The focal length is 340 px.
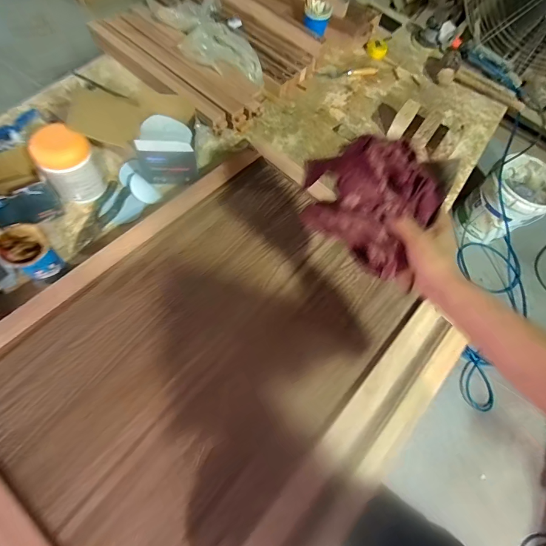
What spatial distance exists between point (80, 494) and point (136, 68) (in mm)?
1022

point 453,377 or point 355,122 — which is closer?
point 355,122

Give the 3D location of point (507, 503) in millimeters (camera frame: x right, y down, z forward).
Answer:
(911, 897, 1313)

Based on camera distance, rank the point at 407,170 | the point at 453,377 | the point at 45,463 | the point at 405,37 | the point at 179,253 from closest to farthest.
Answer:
the point at 407,170
the point at 45,463
the point at 179,253
the point at 405,37
the point at 453,377

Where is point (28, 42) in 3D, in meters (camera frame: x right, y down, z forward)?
(-1.506, -1.417, 2.079)

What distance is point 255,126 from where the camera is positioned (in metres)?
0.968

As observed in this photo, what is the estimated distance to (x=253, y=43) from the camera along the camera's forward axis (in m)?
1.023

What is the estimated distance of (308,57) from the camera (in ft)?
3.547

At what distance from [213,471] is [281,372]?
0.202 meters

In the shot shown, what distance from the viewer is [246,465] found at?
59.0 centimetres

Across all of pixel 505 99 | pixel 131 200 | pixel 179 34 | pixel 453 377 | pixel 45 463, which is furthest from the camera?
pixel 453 377

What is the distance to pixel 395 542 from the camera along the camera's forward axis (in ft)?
1.773

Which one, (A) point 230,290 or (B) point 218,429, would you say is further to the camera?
(A) point 230,290

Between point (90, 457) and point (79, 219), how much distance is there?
0.516 metres

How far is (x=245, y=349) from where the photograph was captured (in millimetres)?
666

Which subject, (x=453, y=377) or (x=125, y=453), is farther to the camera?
(x=453, y=377)

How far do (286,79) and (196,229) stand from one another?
1.952 feet

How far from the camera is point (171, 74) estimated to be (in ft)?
3.081

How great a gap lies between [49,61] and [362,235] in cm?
265.2

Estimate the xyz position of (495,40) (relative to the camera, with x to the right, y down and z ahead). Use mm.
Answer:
(1187, -1242, 1803)

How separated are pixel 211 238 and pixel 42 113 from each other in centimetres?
59.4

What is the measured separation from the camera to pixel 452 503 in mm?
1340

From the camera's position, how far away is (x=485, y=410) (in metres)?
1.375
